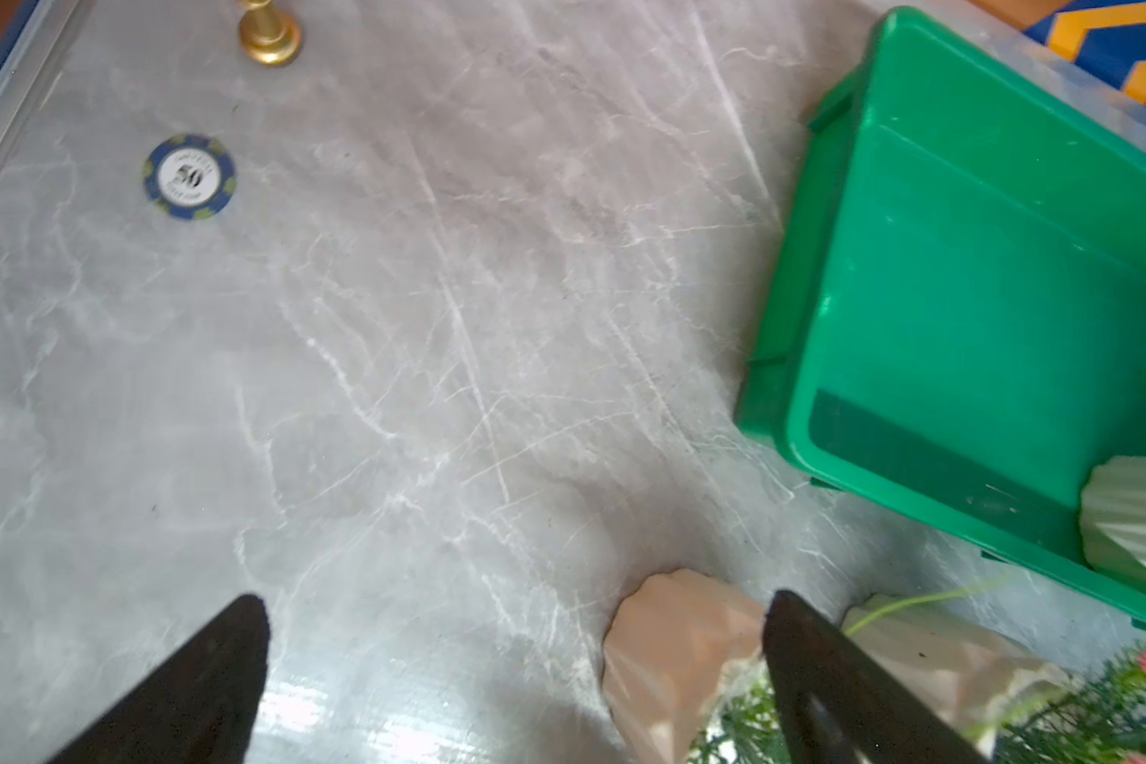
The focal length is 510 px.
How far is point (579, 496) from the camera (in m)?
0.27
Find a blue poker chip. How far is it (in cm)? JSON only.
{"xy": [188, 173], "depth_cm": 25.2}
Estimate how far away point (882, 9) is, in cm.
36.2
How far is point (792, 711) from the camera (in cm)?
8.9
